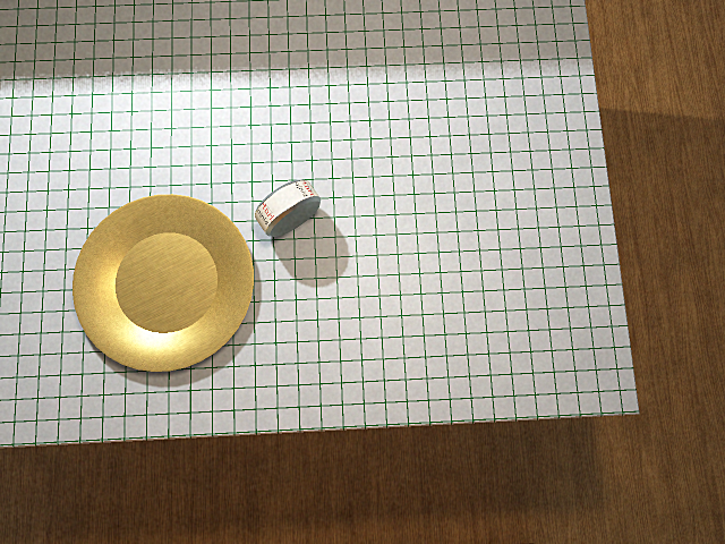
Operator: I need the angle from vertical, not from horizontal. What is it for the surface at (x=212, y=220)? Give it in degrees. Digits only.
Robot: 76
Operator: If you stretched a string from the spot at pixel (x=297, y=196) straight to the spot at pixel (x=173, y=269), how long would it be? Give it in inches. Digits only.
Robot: 8.0
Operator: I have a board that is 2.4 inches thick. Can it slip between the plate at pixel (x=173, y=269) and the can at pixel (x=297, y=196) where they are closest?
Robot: No.
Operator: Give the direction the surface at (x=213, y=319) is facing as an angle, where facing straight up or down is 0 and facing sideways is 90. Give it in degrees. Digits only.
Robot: 17
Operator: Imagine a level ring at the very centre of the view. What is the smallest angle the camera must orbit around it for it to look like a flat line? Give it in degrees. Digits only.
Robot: 79
